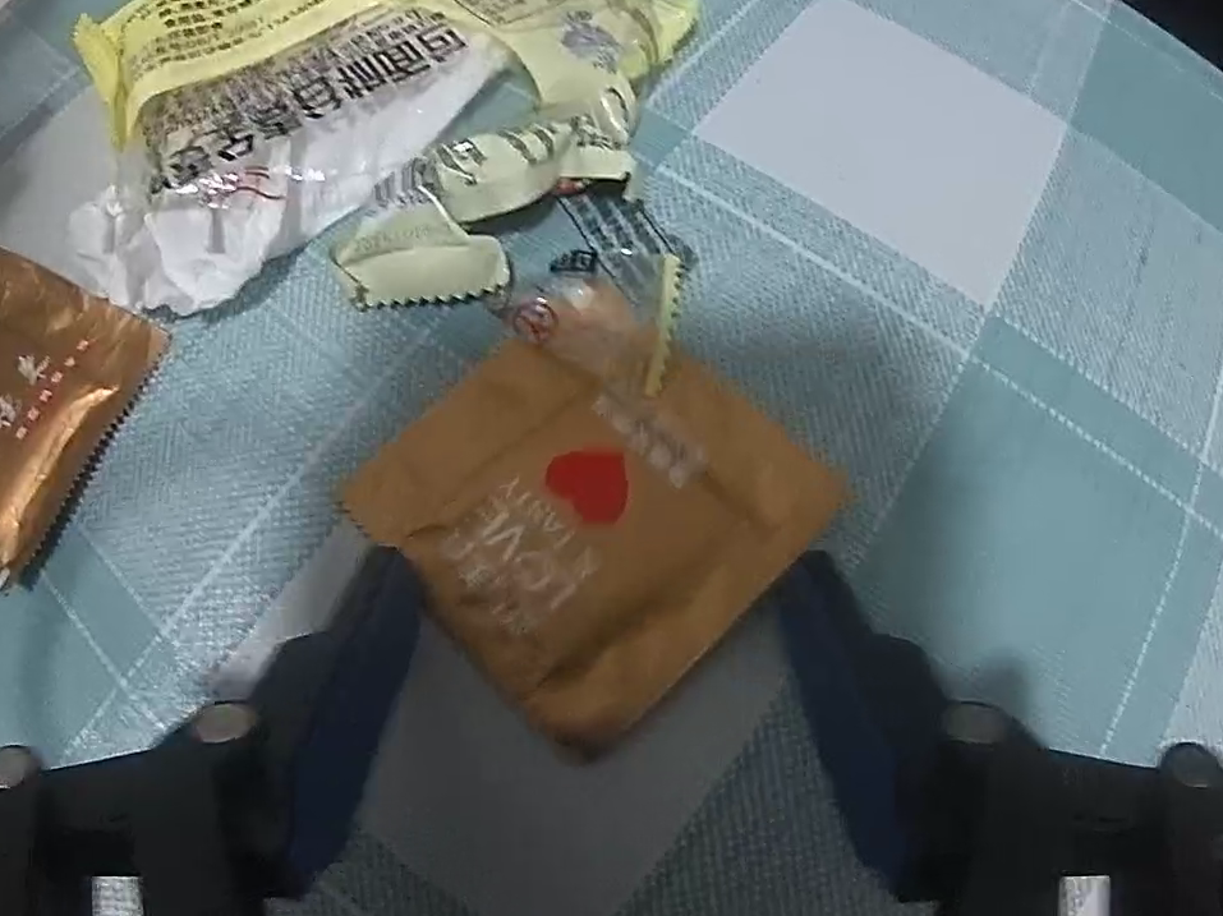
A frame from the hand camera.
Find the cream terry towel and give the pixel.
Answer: no cream terry towel visible
At which pixel can you see a brown heart-print packet, and how far away, in centimeters?
Answer: column 594, row 515, 12.3 centimeters
Point to a bronze packet, then give the depth in centimeters.
Answer: column 8, row 413, 12.5 centimeters
At which pixel can you see a big torn yellow bag, and how far away, in centimeters?
Answer: column 378, row 17, 15.4 centimeters
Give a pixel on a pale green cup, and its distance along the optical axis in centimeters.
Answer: no pale green cup in this image
